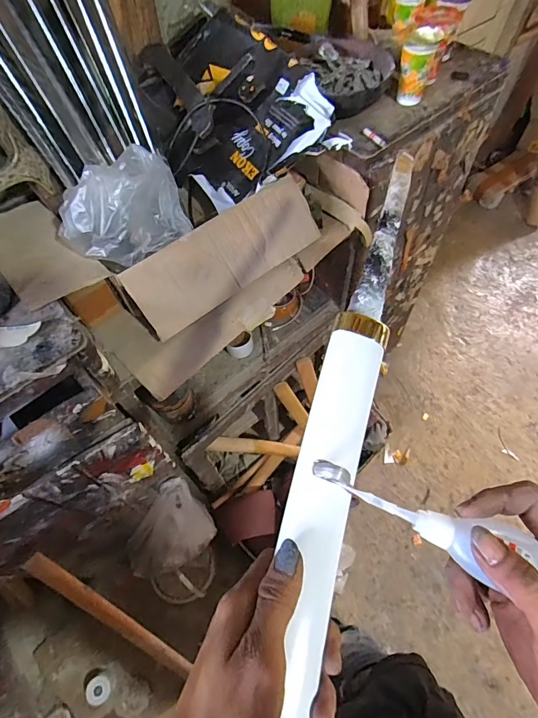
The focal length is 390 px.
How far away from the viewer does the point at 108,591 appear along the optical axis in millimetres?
1115

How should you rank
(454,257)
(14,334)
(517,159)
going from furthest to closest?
1. (517,159)
2. (454,257)
3. (14,334)

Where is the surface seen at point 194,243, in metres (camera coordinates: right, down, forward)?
(-0.110, -0.170, 0.581)

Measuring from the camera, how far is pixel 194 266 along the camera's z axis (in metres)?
0.59

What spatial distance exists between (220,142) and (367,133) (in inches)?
9.93

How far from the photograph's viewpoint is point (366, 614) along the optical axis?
120.5 cm

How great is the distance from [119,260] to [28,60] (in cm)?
27.9

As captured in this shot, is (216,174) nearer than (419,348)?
Yes

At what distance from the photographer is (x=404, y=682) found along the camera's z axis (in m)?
0.43

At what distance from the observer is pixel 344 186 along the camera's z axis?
0.70 meters

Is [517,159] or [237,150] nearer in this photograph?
[237,150]

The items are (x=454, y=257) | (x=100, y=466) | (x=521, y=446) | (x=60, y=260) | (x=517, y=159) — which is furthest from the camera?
(x=517, y=159)

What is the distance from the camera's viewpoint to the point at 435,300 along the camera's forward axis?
1.72 m

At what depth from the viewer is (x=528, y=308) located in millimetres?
1732

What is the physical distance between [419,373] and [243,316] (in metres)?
1.12

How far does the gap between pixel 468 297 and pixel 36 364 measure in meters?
1.74

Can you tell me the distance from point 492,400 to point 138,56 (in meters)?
1.55

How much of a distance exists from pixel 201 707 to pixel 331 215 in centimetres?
70.2

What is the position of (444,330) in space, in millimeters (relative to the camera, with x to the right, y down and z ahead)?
(744, -122, 1662)

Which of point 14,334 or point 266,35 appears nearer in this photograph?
point 14,334

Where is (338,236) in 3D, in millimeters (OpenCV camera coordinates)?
(127, -224, 717)

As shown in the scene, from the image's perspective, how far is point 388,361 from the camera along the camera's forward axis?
5.288ft

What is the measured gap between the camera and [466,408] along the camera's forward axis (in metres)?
1.51
